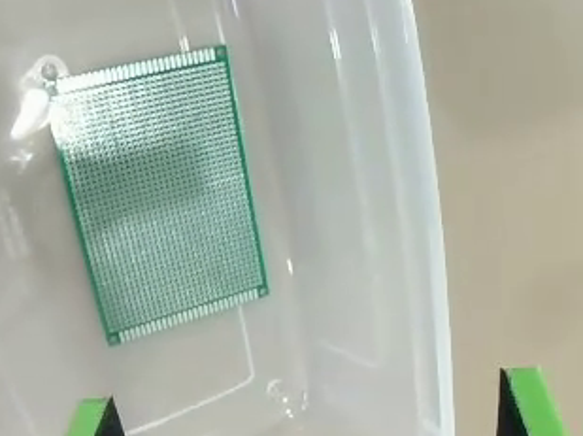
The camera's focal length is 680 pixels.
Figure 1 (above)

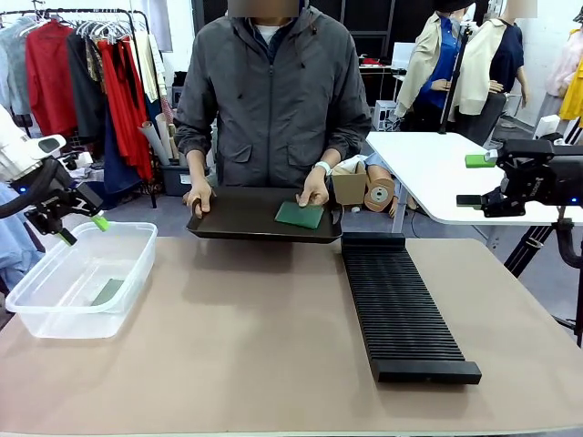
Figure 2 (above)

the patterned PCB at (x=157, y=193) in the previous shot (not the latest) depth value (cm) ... 29.5
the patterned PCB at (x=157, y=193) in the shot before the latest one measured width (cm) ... 8.2
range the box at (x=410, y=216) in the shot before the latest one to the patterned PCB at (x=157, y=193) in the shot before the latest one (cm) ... 11.3
